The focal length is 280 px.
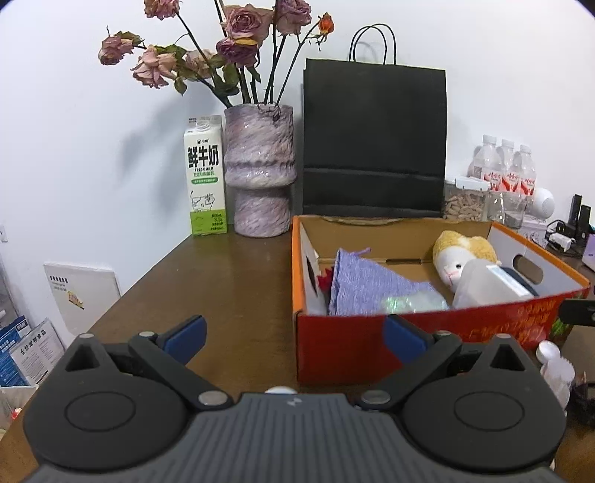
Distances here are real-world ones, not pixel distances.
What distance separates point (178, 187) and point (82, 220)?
0.39 m

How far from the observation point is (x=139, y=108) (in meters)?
0.54

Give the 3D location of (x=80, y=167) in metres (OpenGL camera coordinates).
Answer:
(-0.627, 0.240, -0.607)

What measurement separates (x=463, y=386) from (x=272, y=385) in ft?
0.57

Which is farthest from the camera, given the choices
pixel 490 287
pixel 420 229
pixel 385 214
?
pixel 385 214

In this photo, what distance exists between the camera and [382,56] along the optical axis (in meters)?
0.46

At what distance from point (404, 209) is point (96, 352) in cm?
48.9

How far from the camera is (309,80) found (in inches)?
16.13

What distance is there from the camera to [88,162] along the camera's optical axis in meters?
0.60

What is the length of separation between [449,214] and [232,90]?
0.45 m

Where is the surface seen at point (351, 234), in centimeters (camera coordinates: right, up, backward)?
(8.0, 2.1, -38.8)

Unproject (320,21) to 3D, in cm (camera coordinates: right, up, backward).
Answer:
(3.5, 31.1, -28.4)

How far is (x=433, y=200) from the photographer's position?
45.5 centimetres

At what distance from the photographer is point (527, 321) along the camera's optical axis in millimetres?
175

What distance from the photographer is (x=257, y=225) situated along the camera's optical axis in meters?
0.50

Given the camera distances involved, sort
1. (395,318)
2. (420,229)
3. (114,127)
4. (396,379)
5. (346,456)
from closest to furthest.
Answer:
(346,456) → (396,379) → (395,318) → (420,229) → (114,127)

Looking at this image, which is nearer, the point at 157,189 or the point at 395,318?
the point at 395,318

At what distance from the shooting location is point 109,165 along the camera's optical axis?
0.60 metres

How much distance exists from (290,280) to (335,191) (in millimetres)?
193

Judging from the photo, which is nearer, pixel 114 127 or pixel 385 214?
pixel 385 214

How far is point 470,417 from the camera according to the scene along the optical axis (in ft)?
0.15

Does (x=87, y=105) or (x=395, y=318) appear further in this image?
(x=87, y=105)

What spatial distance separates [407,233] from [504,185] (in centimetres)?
34.0
